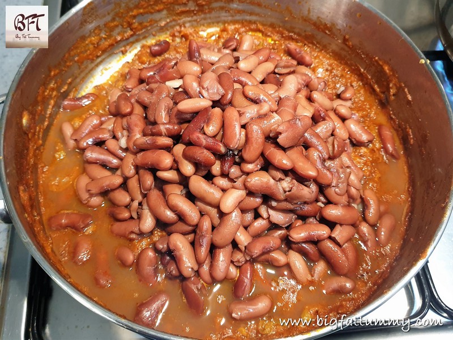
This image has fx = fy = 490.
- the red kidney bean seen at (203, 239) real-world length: 19 millimetres.
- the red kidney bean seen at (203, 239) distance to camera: 189 millimetres.
